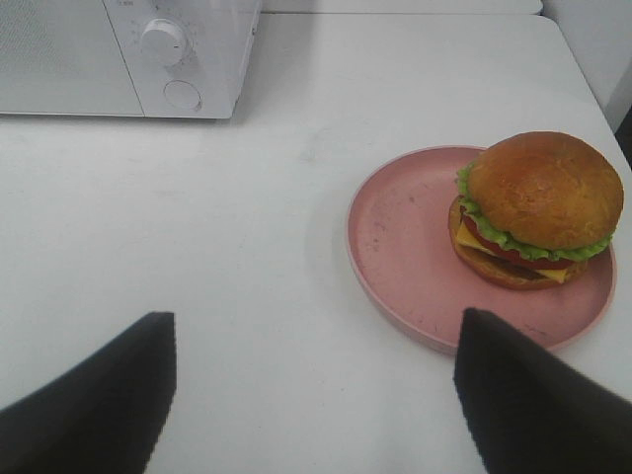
Prompt: find the forward offset of the pink plate seen at (x=407, y=266) from the fingertips along the approach axis
Response: around 27 cm

Prompt: For the hand to aim right at the microwave seen at (x=128, y=58), up or down according to its camera?
Response: up

Prompt: Need the left-right offset of the pink plate seen at (x=407, y=266) wrt the fingertips.
Response: right: 8 cm

Prompt: Compute the x-y correction (end-effector frame, no approach) needed to point the gripper at the round door button seen at (x=181, y=94).
Response: left: 13 cm; up: 1 cm

